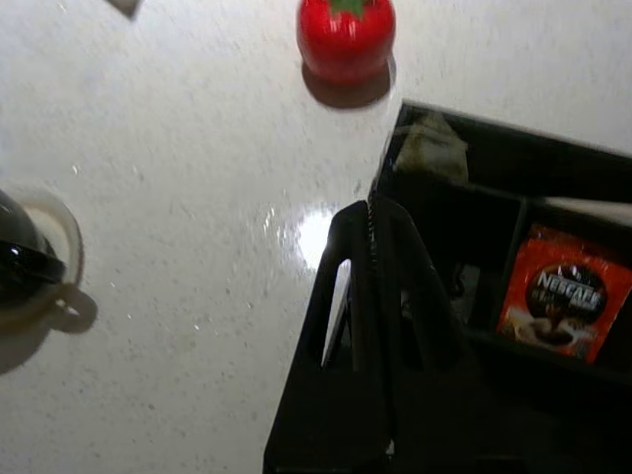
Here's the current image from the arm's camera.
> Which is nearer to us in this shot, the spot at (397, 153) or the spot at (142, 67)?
spot at (397, 153)
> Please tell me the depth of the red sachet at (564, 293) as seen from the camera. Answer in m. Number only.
0.290
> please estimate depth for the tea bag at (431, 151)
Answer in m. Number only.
0.273
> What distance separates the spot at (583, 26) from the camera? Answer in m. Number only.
0.392
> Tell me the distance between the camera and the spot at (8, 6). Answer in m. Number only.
0.429
